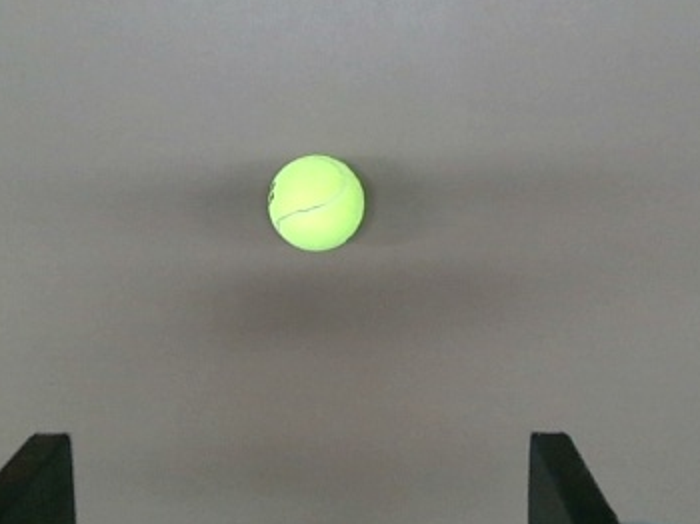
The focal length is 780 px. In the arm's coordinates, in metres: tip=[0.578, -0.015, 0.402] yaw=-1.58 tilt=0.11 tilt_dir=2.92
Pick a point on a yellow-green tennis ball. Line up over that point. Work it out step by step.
Yellow-green tennis ball: pixel (317, 193)
Going straight down, the gripper lands at: (349, 137)
Error right in the picture ≈ -0.021 m
Error up in the picture ≈ -0.025 m
Picture right, in the arm's axes = (cos(yaw), sin(yaw)) = (cos(-1.58), sin(-1.58)) = (-0.009, -1.000)
Picture up, in the arm's axes = (-sin(yaw), cos(yaw)) = (1.000, -0.009)
Move = error right × picture right + error up × picture up = -0.021 × (-0.009, -1.000) + (-0.025) × (1.000, -0.009) = (-0.025, 0.021) m
New position = tip + move = (0.578, -0.015) + (-0.025, 0.021) = (0.553, 0.006) m
Distance to move = √((-0.025)² + 0.021²) = 0.033 m
Lined up before the move (within 0.02 m)? 0.033 ≥ 0.02, so no
